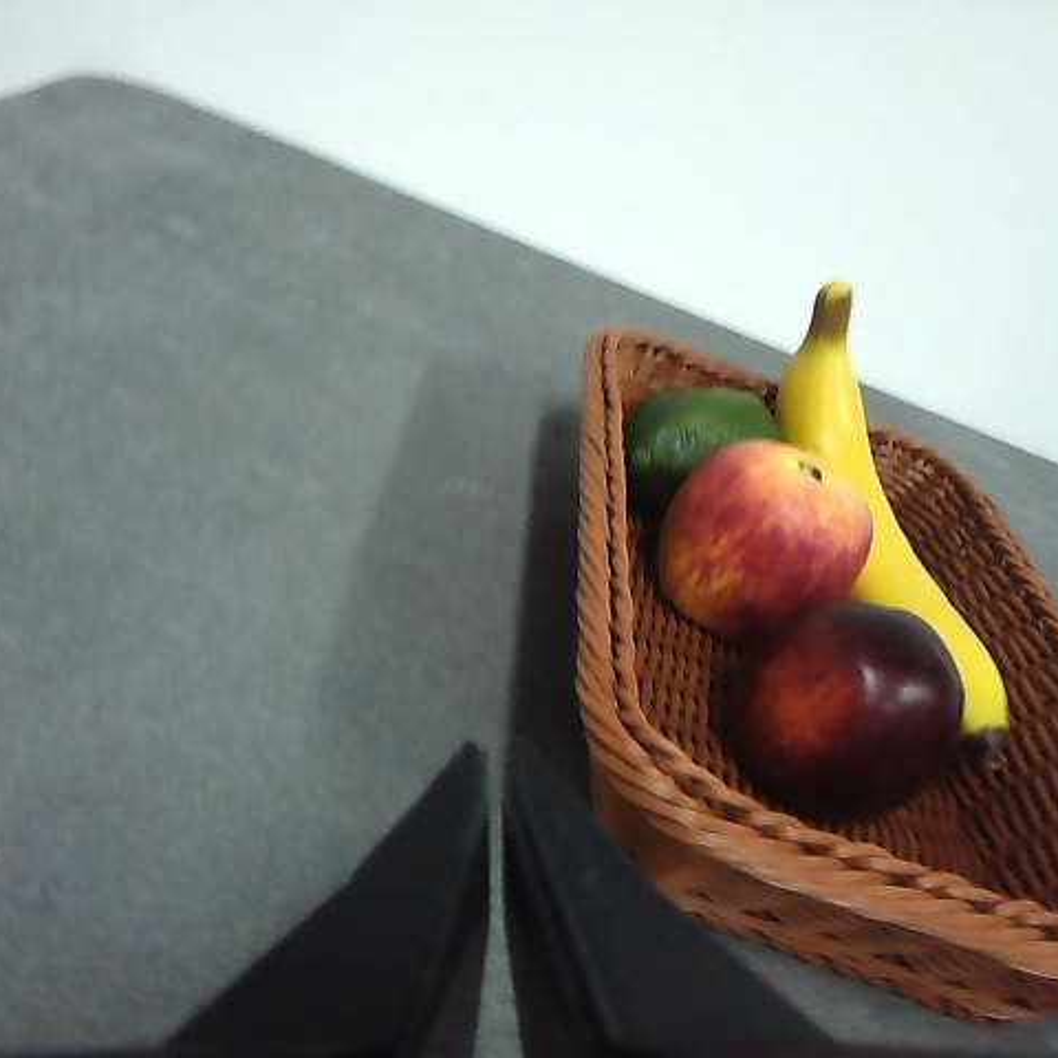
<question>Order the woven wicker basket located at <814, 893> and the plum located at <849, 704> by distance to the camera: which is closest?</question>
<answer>The woven wicker basket.</answer>
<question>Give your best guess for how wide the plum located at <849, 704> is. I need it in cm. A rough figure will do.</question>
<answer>Around 7 centimetres.</answer>
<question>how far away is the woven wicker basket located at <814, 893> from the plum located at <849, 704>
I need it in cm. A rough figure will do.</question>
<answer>Around 7 centimetres.</answer>
